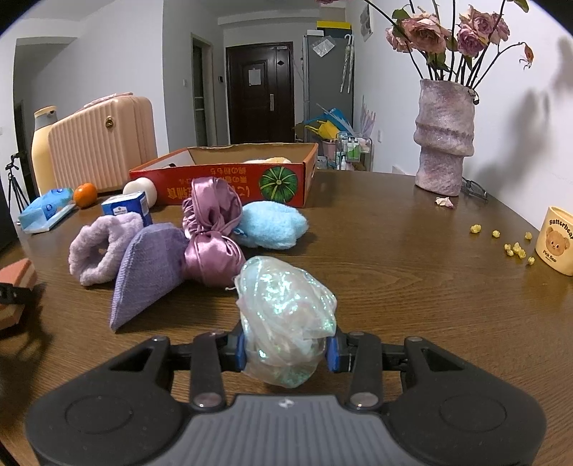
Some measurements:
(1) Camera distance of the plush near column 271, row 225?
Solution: 28.4 centimeters.
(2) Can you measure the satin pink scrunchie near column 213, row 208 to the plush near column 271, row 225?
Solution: 6.6 centimeters.
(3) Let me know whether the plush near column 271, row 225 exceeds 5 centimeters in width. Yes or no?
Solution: Yes.
